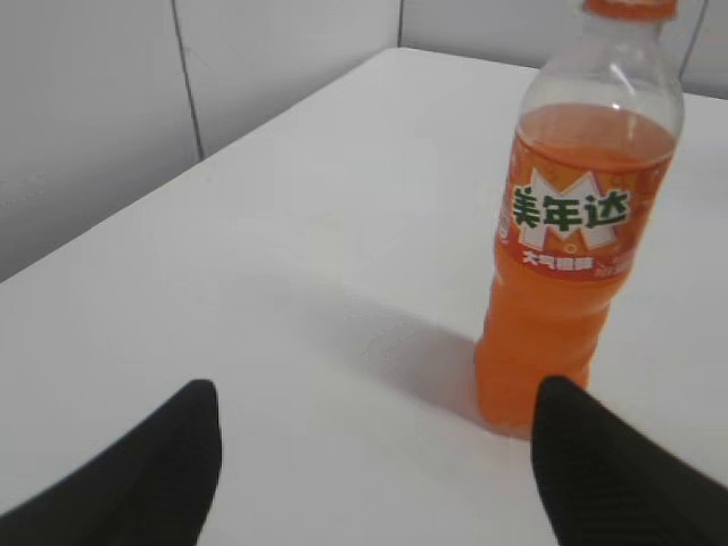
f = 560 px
Q: Is the camera closer to the surface at (275, 273) than to the surface at (519, 328)? Answer yes or no.
A: No.
Q: The surface at (275, 273) and the bottle at (576, 245): distance in inches? Reply in plain English.
A: The distance is about 9 inches.
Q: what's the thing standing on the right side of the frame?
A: a bottle of orange soda
Q: Which is more close to camera, the surface at (216, 160) or the bottle at (576, 245)? Reply in plain English.
A: The bottle at (576, 245), I think.
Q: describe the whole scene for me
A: A clear plastic bottle of orange drink with an orange cap stands upright on a plain white surface, toward the right. Its label has Chinese characters on a white, red and green design. Two dark gripper fingers poke in from the bottom of the view, and the rest of the surface is empty.
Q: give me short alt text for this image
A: An orange drink bottle with Chinese text on its label stands on a white surface, with dark gripper fingers in the foreground.
